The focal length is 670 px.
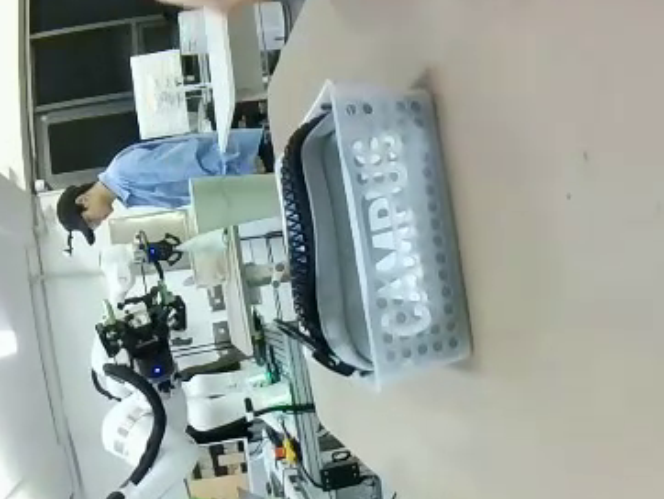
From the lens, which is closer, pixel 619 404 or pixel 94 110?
pixel 619 404

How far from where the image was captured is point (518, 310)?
42.4 cm

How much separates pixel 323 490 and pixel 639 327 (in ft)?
6.465

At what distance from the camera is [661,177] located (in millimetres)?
252

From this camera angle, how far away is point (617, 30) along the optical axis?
259 millimetres

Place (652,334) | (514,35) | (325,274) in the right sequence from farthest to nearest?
1. (325,274)
2. (514,35)
3. (652,334)

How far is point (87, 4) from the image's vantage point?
4442 millimetres

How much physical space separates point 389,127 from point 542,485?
264 millimetres

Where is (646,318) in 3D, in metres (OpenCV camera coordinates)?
(0.143, 0.029, 0.282)

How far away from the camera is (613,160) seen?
0.284 meters

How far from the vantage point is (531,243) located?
38.9cm

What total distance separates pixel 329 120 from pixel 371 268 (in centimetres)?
10.9

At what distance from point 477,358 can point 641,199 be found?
0.821 ft

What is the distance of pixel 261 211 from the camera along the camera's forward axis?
0.970 metres

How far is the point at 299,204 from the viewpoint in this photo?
473mm

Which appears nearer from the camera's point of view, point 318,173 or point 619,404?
point 619,404

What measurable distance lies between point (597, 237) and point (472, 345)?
0.552ft

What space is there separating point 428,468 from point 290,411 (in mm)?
1562

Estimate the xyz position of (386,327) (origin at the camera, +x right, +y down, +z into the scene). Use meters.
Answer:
(0.035, 0.051, 0.436)

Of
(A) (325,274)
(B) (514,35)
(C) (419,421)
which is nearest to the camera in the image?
(B) (514,35)

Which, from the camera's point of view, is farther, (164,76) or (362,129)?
(164,76)

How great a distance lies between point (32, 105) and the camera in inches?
178.70

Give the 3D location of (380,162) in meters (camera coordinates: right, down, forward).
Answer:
(0.032, -0.059, 0.444)
